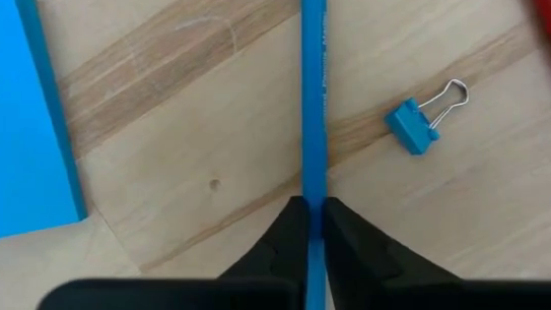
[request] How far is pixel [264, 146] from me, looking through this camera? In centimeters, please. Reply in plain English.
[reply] Close to 10.6 centimetres.
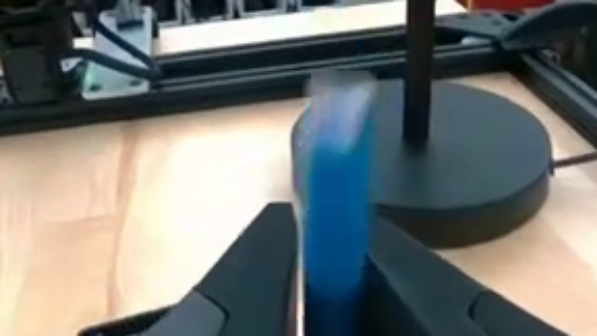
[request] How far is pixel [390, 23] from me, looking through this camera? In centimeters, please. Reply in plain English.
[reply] Close to 61.4 centimetres.
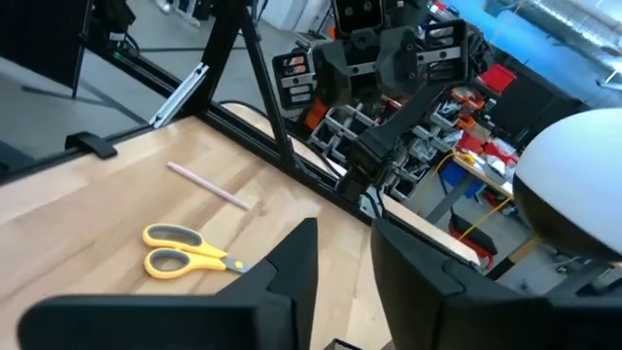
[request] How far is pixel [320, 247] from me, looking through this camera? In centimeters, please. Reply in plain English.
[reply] Close to 51.6 centimetres.
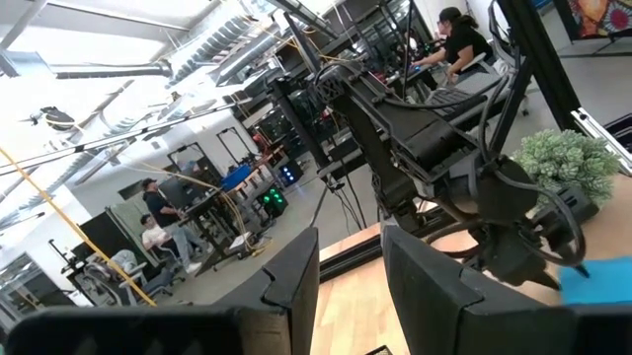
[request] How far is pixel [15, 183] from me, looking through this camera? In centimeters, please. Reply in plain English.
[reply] Close to 418.0 centimetres.
